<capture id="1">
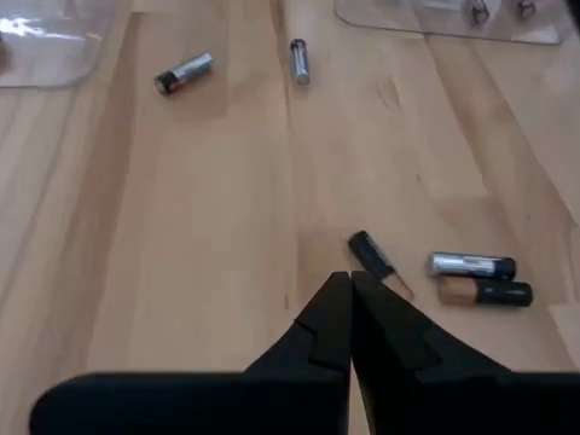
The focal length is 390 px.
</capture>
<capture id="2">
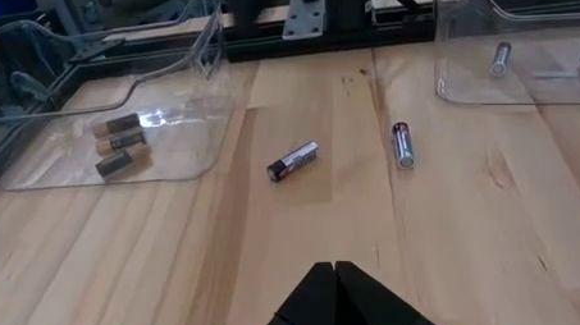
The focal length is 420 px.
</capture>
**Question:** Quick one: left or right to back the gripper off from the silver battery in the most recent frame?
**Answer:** left

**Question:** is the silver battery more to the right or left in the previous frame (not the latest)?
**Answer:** left

